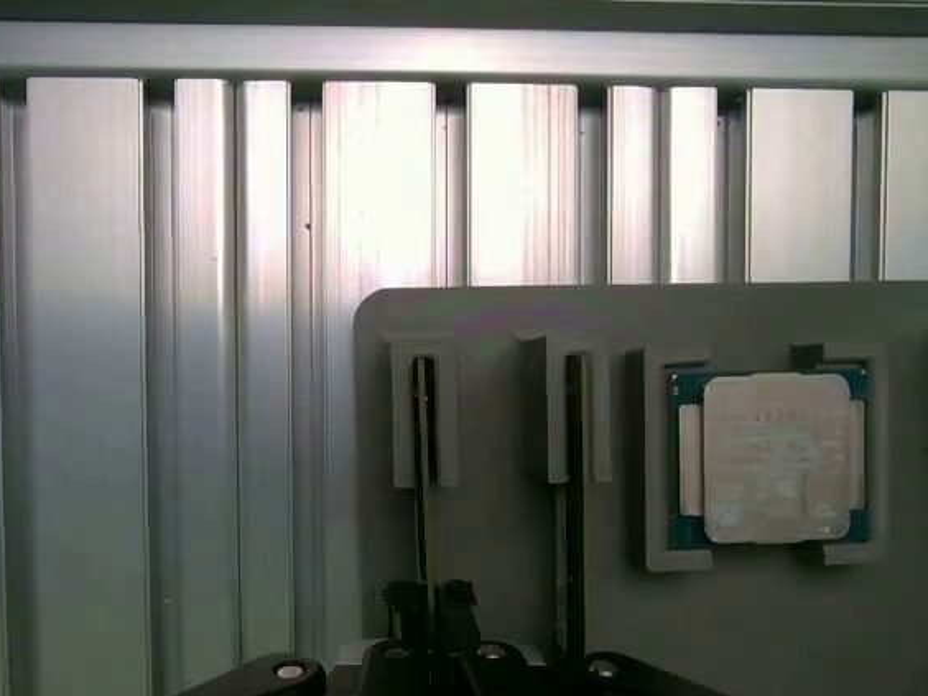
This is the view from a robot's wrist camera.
- To reach the grey holder located at <501, 329> in this image, which way should the processor chip located at <774, 459> go vertically?
- up
- To bring the processor chip located at <774, 459> to the grey holder located at <501, 329>, is the motion to the right or to the left in the image?
- left
- Considering the gripper fingers open to 5 centimetres, is the processor chip located at <774, 459> narrow enough to fit between them?
- yep
- Moving the processor chip located at <774, 459> horizontally to reach the ram located at <425, 492>: right or left?
- left
- Going by the picture alone, is the ram located at <425, 492> up or down from the grey holder located at <501, 329>? One word.
- down
